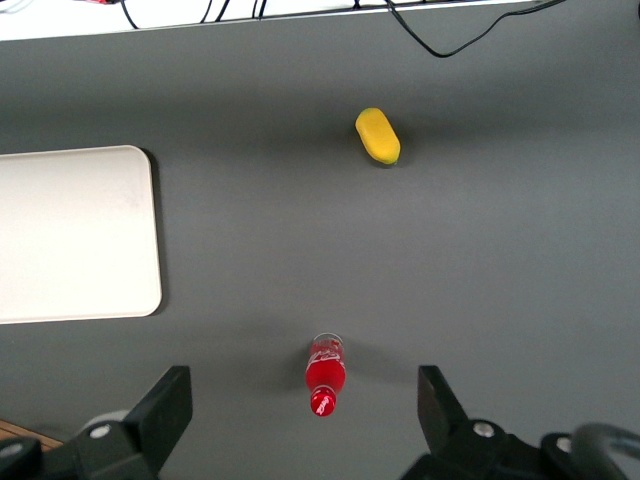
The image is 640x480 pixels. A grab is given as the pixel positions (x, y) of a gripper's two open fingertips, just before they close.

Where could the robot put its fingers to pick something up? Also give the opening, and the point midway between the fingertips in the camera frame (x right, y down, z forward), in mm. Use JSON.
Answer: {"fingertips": [[304, 383], [344, 387]], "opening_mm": 48, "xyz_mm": [0, 172, 458]}

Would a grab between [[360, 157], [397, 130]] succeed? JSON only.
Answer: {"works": true}

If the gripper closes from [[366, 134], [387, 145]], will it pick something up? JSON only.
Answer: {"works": false, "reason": "too_narrow"}

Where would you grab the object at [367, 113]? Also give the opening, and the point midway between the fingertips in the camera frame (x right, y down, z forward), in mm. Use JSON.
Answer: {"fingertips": [[358, 150], [395, 129]], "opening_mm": 63, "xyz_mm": [76, -148, 568]}

